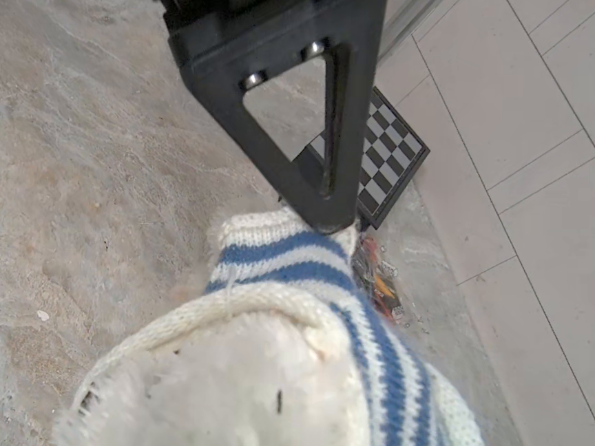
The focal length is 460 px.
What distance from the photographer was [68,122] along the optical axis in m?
0.419

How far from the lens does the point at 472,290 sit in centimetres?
74.1

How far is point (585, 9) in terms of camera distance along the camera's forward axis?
0.712 metres

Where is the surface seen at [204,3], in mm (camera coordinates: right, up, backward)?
(-32, 65, -159)

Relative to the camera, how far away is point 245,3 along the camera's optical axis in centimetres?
15.0

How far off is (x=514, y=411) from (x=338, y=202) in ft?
1.977

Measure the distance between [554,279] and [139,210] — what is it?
53.2 cm

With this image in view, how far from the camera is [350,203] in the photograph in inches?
7.55

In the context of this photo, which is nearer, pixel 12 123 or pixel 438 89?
pixel 12 123

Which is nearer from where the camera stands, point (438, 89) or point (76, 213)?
point (76, 213)

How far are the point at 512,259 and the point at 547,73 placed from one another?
22.7 cm

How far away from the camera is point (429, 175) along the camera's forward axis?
81.8 centimetres

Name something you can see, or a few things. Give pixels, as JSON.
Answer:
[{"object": "striped knit shirt", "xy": [397, 427]}]

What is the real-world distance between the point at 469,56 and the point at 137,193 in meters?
0.576

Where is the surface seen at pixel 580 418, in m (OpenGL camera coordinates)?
(0.329, -0.225, -0.625)

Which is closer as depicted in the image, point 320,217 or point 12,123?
point 320,217

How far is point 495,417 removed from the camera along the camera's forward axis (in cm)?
62.2

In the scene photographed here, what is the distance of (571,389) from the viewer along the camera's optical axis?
0.638 meters
